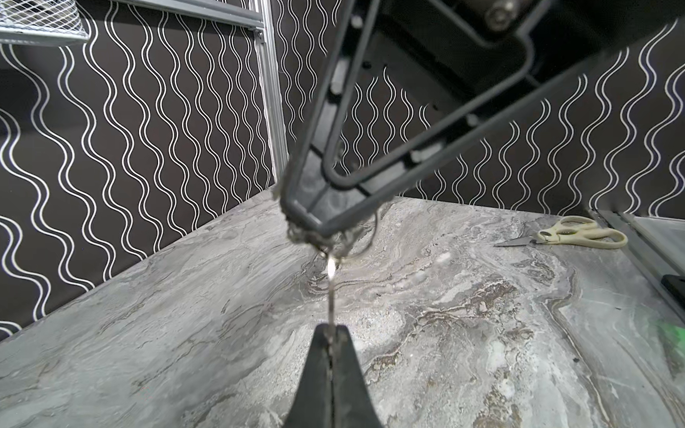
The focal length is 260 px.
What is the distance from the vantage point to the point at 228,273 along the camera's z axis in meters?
0.401

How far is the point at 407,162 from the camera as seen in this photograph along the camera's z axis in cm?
6.6

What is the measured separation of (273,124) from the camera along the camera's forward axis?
731mm

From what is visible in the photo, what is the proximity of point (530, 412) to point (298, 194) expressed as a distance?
0.930 feet

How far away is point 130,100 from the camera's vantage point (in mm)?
422

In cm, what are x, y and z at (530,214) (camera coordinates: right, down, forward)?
(36.4, -0.2, 51.7)

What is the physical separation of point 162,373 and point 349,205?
314 millimetres

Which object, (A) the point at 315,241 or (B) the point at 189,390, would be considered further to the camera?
(B) the point at 189,390

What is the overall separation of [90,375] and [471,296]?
429 millimetres

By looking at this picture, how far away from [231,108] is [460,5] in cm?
65.6

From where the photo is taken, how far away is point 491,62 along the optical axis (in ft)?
0.216

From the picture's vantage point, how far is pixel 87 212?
39.4 centimetres

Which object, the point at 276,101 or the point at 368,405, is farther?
the point at 276,101

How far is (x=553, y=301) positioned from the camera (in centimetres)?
33.1

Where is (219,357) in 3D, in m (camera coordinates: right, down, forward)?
(-0.131, 0.140, 0.283)

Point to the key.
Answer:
(333,292)

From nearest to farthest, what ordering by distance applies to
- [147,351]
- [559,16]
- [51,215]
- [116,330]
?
[559,16], [147,351], [116,330], [51,215]

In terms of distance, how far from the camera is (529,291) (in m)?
0.346
